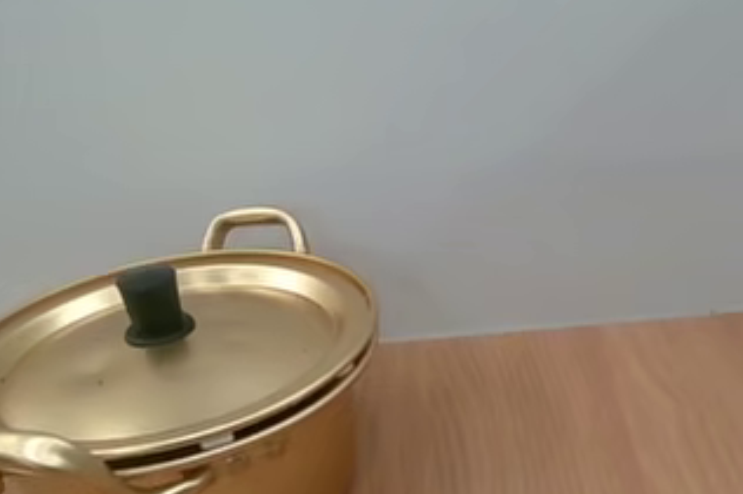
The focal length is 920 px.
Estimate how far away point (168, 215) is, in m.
0.471
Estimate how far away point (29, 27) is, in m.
0.422
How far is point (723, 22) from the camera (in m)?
0.426
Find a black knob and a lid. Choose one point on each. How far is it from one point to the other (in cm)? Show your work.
Black knob: at (151, 292), depth ≈ 35.0 cm
Lid: at (168, 354), depth ≈ 34.7 cm
Difference in the image plane ≈ 2.5 cm
Depth difference = 35.0 − 34.7 = 0.3 cm
Total distance = √(difference in the image plane² + depth difference²) = √(2.5² + 0.3²) = 2.5 cm
